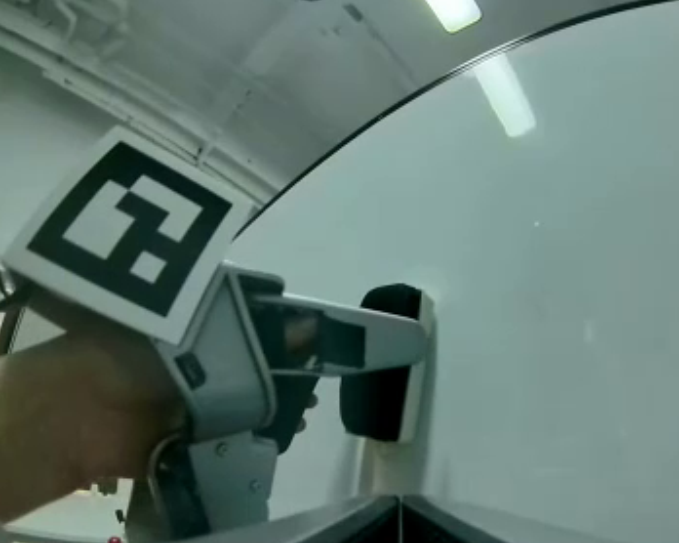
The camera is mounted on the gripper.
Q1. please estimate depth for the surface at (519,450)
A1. 4.8 inches

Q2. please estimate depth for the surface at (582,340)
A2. 5.0 inches

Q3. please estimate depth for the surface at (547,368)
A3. 5.3 inches

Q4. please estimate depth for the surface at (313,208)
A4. 18.4 inches

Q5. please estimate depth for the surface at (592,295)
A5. 5.3 inches

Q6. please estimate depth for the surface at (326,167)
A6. 20.1 inches

